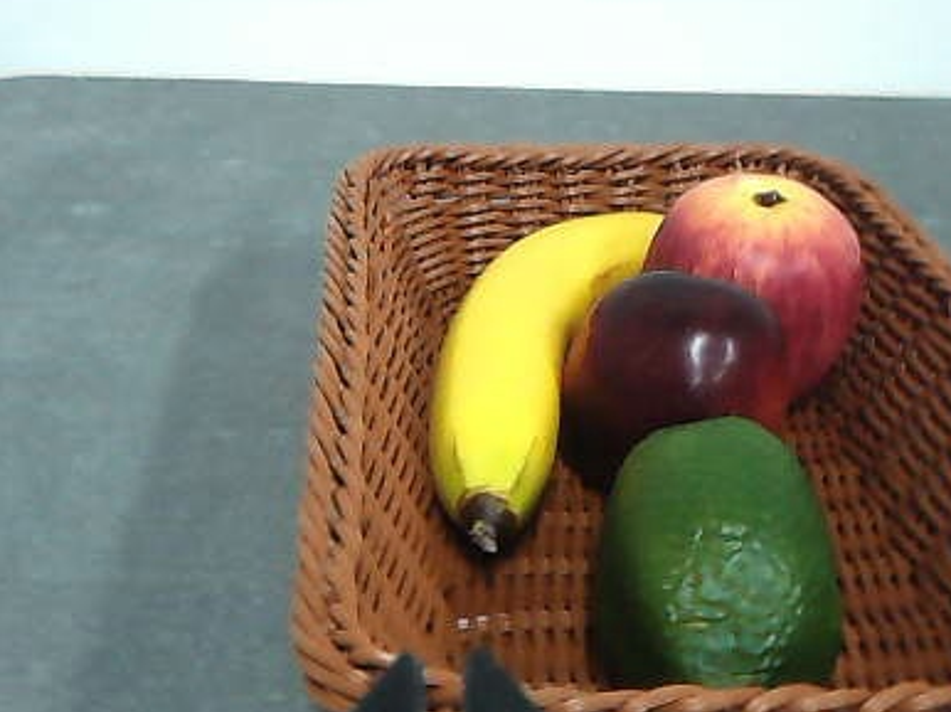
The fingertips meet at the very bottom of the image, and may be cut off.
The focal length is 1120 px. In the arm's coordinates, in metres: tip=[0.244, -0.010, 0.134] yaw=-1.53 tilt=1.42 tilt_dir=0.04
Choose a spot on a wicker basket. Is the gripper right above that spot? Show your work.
Wicker basket: pixel (375, 567)
Where the gripper would land: below the picture
Error right in the picture ~ -0.015 m
Error up in the picture ~ 0.100 m
Picture right, in the arm's axes = (cos(yaw), sin(yaw)) = (cos(-1.53), sin(-1.53)) = (0.041, -0.999)
Picture up, in the arm's axes = (-sin(yaw), cos(yaw)) = (0.999, 0.041)
Move = error right * picture right + error up * picture up = -0.015 * (0.041, -0.999) + 0.100 * (0.999, 0.041) = (0.099, 0.019) m
Goal = tip + move = (0.244, -0.010) + (0.099, 0.019) = (0.343, 0.009) m
Length of the move = sqrt(0.099**2 + 0.019**2) = 0.101 m
Lined up (within 0.02 m)? 0.101 >= 0.02, so no
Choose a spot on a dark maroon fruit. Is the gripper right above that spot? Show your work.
Dark maroon fruit: pixel (686, 343)
Where the gripper would land: below the picture
Error right in the picture ~ 0.064 m
Error up in the picture ~ 0.180 m
Picture right, in the arm's axes = (cos(yaw), sin(yaw)) = (cos(-1.53), sin(-1.53)) = (0.041, -0.999)
Picture up, in the arm's axes = (-sin(yaw), cos(yaw)) = (0.999, 0.041)
Move = error right * picture right + error up * picture up = 0.064 * (0.041, -0.999) + 0.180 * (0.999, 0.041) = (0.182, -0.057) m
Goal = tip + move = (0.244, -0.010) + (0.182, -0.057) = (0.426, -0.067) m
Length of the move = sqrt(0.182**2 + (-0.057)**2) = 0.191 m
Lined up (within 0.02 m)? 0.191 >= 0.02, so no
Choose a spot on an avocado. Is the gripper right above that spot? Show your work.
Avocado: pixel (720, 555)
Where the gripper would land: below the picture
Error right in the picture ~ 0.058 m
Error up in the picture ~ 0.099 m
Picture right, in the arm's axes = (cos(yaw), sin(yaw)) = (cos(-1.53), sin(-1.53)) = (0.041, -0.999)
Picture up, in the arm's axes = (-sin(yaw), cos(yaw)) = (0.999, 0.041)
Move = error right * picture right + error up * picture up = 0.058 * (0.041, -0.999) + 0.099 * (0.999, 0.041) = (0.101, -0.054) m
Goal = tip + move = (0.244, -0.010) + (0.101, -0.054) = (0.345, -0.064) m
Length of the move = sqrt(0.101**2 + (-0.054)**2) = 0.115 m
Lined up (within 0.02 m)? 0.115 >= 0.02, so no
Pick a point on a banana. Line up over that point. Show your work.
Banana: pixel (513, 365)
Where the gripper would land: below the picture
Error right in the picture ~ 0.019 m
Error up in the picture ~ 0.194 m
Picture right, in the arm's axes = (cos(yaw), sin(yaw)) = (cos(-1.53), sin(-1.53)) = (0.041, -0.999)
Picture up, in the arm's axes = (-sin(yaw), cos(yaw)) = (0.999, 0.041)
Move = error right * picture right + error up * picture up = 0.019 * (0.041, -0.999) + 0.194 * (0.999, 0.041) = (0.195, -0.011) m
Goal = tip + move = (0.244, -0.010) + (0.195, -0.011) = (0.439, -0.021) m
Length of the move = sqrt(0.195**2 + (-0.011)**2) = 0.195 m
Lined up already (within 0.02 m)? 0.195 >= 0.02, so no
